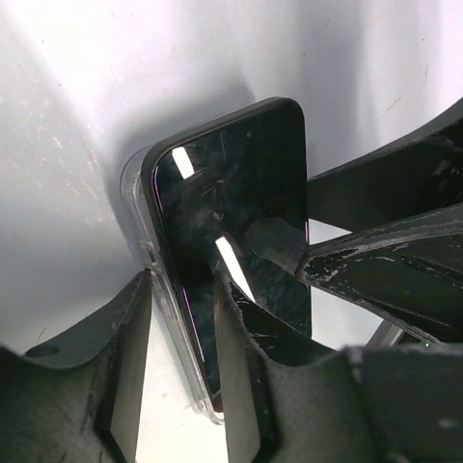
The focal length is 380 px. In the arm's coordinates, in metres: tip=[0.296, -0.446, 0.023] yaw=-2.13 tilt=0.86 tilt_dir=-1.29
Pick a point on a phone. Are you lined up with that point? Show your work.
Phone: at (197, 188)
Spot straight below the gripper: (180, 279)
Offset right in the image ≈ 0.001 m
Offset up in the image ≈ 0.037 m
Image right, in the arm's axes = (cos(yaw), sin(yaw)) = (cos(-2.13), sin(-2.13)) = (-0.531, -0.848)
Image up, in the arm's axes = (-sin(yaw), cos(yaw)) = (0.848, -0.531)
Move = offset right * image right + offset up * image up = 0.001 * (-0.531, -0.848) + 0.037 * (0.848, -0.531) = (0.031, -0.020) m
New position = tip + move = (0.296, -0.446) + (0.031, -0.020) = (0.327, -0.466) m
Distance to move = sqrt(0.031^2 + (-0.020)^2) = 0.037 m
Lined up (within 0.02 m)? 0.037 >= 0.02, so no
